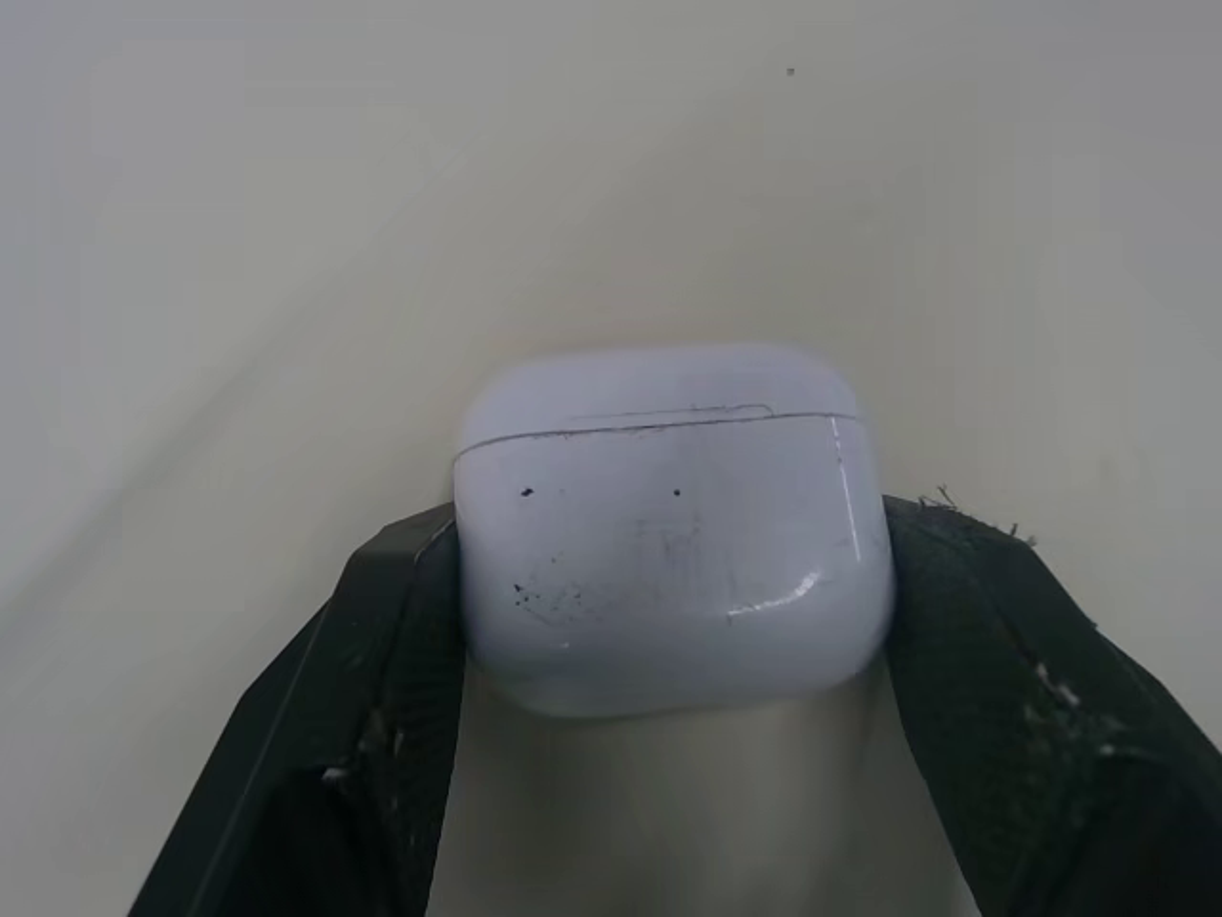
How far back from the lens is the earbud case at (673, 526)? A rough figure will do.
8 cm
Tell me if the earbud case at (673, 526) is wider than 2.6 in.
nope
